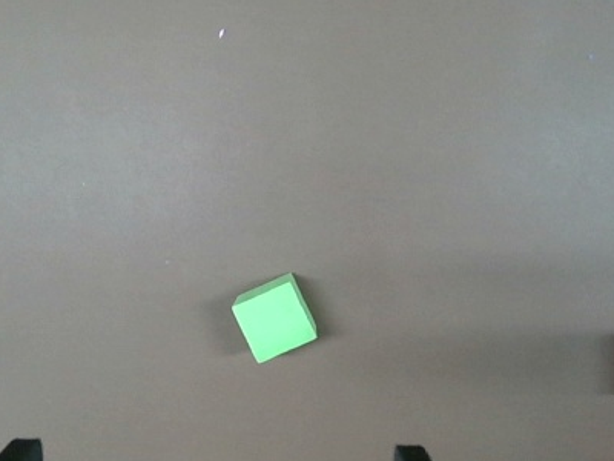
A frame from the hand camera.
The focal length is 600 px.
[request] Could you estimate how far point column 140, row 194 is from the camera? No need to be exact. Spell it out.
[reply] sixty centimetres
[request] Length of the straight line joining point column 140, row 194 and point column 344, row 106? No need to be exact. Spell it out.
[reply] twenty-two centimetres
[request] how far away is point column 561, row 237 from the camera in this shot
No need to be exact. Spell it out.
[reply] sixty-one centimetres
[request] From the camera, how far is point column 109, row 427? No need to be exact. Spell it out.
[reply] sixty-one centimetres
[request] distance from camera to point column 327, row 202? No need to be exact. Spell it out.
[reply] sixty-one centimetres
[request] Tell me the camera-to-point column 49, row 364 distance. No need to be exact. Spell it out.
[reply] sixty-one centimetres
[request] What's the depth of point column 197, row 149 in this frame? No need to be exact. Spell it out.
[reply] sixty centimetres
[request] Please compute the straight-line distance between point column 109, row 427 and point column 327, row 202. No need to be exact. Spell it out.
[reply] thirty-three centimetres
